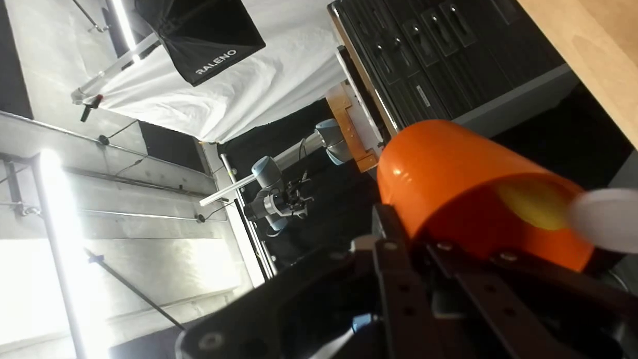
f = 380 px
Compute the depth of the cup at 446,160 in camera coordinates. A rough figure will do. 0.15 m
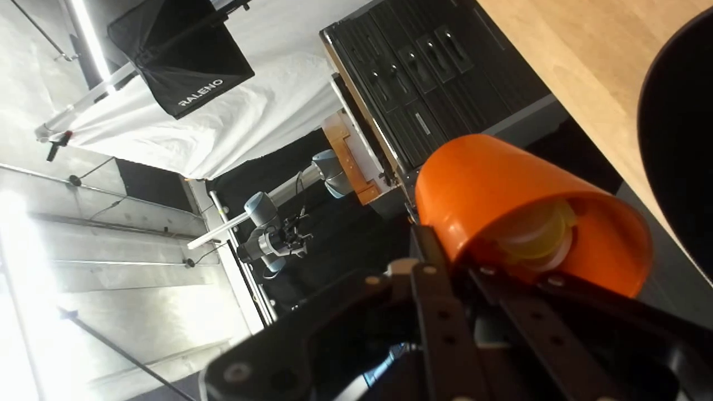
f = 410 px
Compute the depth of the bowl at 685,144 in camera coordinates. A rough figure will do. 0.19 m
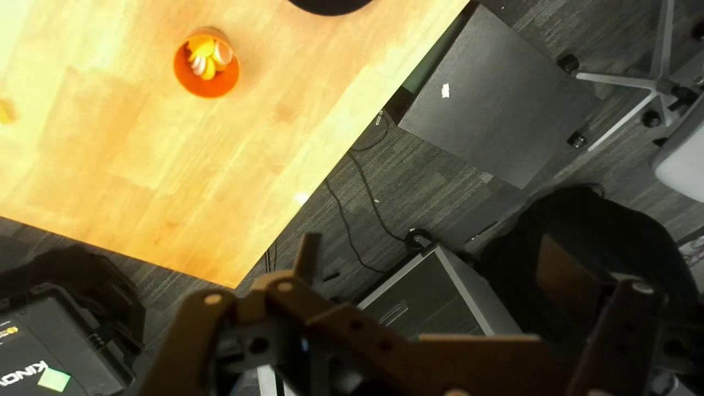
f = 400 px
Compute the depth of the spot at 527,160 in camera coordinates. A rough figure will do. 1.17 m
